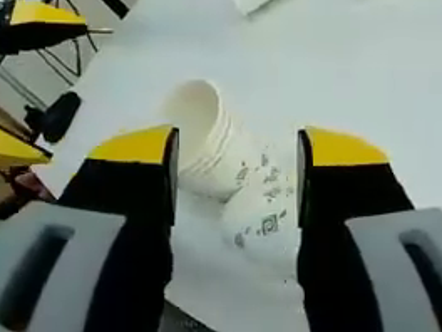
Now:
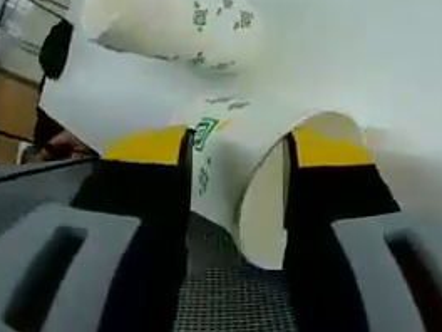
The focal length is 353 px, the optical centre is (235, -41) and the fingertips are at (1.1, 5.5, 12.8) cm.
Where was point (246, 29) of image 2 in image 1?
[274, 184]
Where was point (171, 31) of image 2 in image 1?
[217, 178]
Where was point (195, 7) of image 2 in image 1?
[241, 165]
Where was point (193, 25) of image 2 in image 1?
[235, 179]
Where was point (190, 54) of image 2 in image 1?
[223, 197]
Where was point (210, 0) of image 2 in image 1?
[252, 159]
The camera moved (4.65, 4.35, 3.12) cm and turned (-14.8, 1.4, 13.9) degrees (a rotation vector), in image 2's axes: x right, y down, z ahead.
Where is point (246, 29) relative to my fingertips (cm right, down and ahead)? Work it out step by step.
Match in image 1: (274, 184)
Lens distortion: too large to triangulate
Depth ≈ 21.3 cm
Right of the camera = (x − centre x) × depth / focal length = (246 − 235) × 21.3 / 353 = 0.7 cm
Down from the camera = (y − centre y) × depth / focal length = (29 − (-41)) × 21.3 / 353 = 4.2 cm
From the fingertips = (right, down, depth) − fingertips = (0.7, 4.2, 21.3) − (1.1, 5.5, 12.8) = (-0.4, -1.3, 8.5) cm
Is that point where the fingertips would close? no
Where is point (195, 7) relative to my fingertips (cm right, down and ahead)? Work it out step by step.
Match in image 1: (241, 165)
Lens distortion: too large to triangulate
Depth ≈ 18.4 cm
Right of the camera = (x − centre x) × depth / focal length = (195 − 235) × 18.4 / 353 = -2.1 cm
Down from the camera = (y − centre y) × depth / focal length = (7 − (-41)) × 18.4 / 353 = 2.5 cm
From the fingertips = (right, down, depth) − fingertips = (-2.1, 2.5, 18.4) − (1.1, 5.5, 12.8) = (-3.2, -3.0, 5.6) cm
Is that point where the fingertips would close? no
